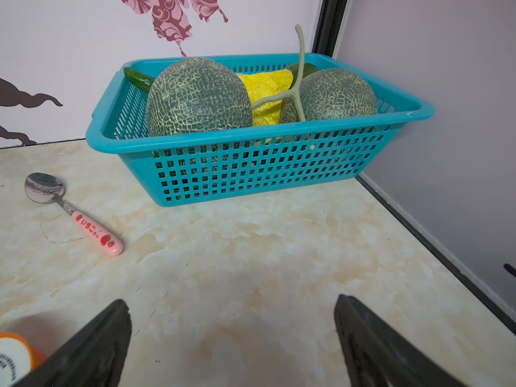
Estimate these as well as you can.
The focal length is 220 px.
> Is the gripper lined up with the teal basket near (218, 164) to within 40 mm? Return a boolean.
True
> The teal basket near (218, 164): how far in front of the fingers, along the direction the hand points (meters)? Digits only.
0.144
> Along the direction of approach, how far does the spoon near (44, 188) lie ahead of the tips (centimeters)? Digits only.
17.7
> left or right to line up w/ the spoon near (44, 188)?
left
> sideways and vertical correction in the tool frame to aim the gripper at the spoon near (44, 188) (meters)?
left by 0.240, then down by 0.036
